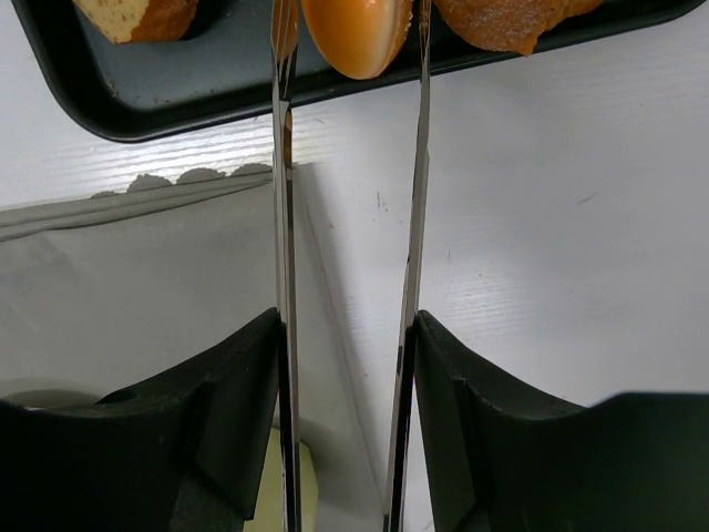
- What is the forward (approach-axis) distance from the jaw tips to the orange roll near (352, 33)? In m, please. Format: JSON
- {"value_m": 0.102}
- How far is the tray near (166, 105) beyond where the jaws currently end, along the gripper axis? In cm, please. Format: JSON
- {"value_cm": 14.4}
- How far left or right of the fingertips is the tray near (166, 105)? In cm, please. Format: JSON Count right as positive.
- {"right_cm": -10.8}
